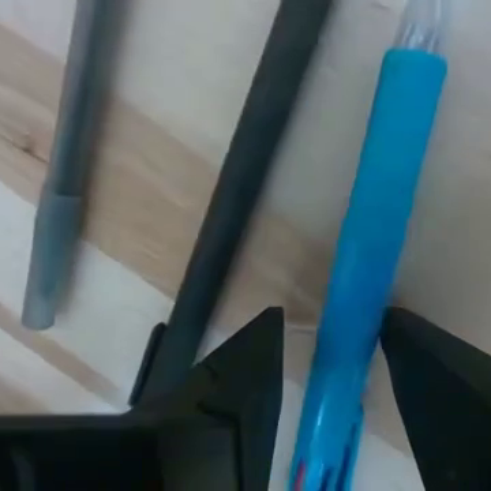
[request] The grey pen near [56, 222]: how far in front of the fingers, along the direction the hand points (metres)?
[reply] 0.017 m
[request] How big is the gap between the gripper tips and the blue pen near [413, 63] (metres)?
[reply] 0.061 m
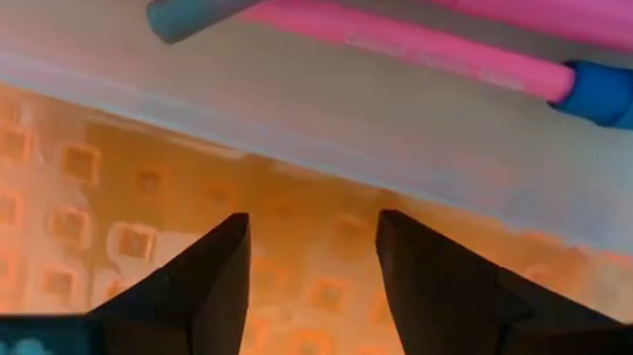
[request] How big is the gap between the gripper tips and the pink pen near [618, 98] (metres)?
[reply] 0.066 m
